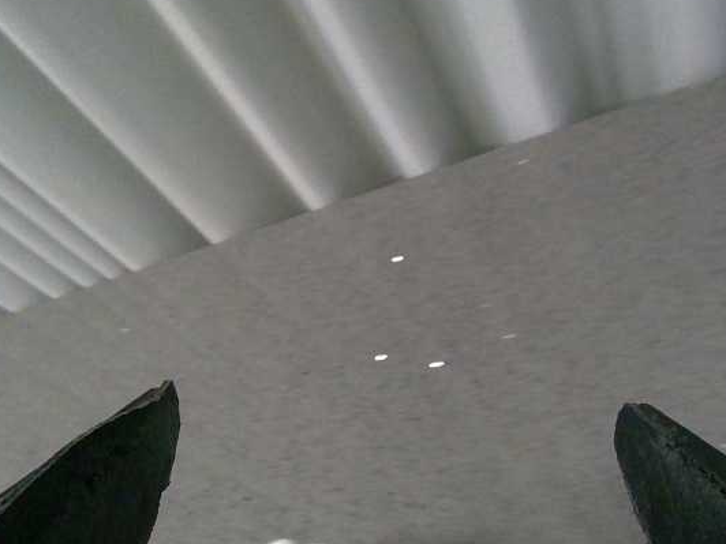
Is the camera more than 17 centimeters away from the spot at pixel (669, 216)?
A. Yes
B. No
A
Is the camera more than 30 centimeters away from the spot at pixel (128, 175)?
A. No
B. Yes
B
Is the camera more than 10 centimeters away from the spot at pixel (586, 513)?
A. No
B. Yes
B
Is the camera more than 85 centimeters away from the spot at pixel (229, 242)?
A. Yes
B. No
B
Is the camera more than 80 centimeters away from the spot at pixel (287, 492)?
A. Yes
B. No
B
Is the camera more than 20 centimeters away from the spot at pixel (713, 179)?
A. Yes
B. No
A
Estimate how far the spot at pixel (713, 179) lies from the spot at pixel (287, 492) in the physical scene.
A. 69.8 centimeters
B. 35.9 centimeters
B
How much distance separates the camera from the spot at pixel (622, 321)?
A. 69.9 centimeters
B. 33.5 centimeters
B
